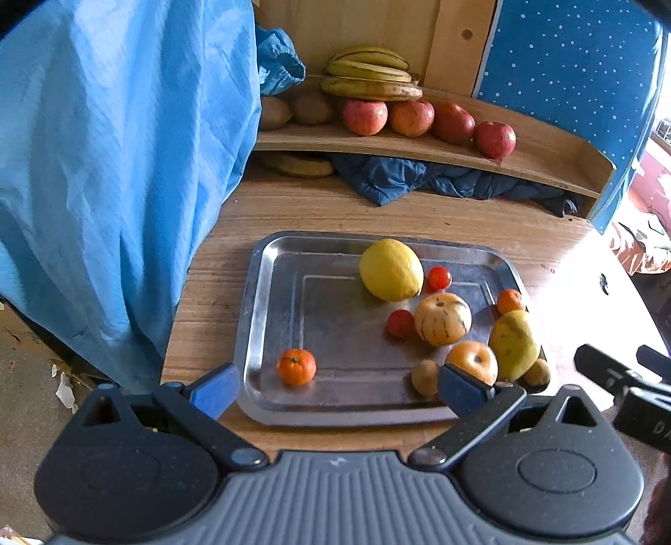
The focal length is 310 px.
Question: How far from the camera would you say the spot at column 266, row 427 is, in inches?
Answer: 8.5

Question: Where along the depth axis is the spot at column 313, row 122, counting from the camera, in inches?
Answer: 15.6

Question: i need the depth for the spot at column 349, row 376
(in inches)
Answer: 9.9

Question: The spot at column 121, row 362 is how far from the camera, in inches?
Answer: 11.8

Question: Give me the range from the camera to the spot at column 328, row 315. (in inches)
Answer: 11.3

